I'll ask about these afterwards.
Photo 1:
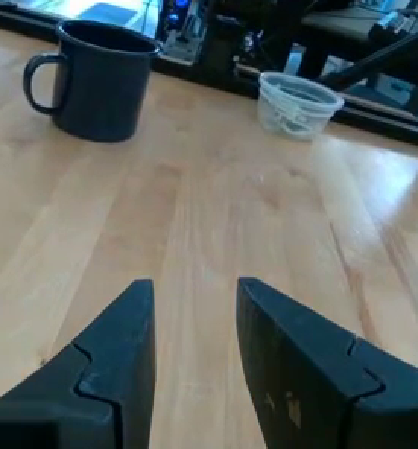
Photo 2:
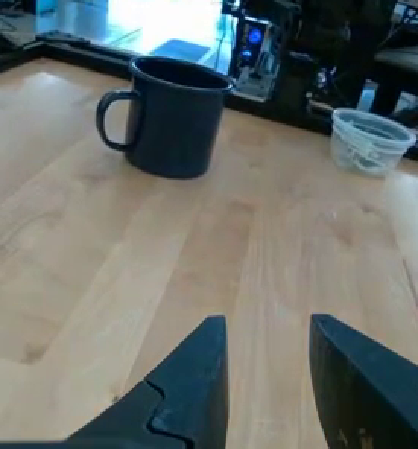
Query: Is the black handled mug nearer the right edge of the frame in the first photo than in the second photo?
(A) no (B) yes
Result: A
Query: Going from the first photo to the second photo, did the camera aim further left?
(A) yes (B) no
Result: A
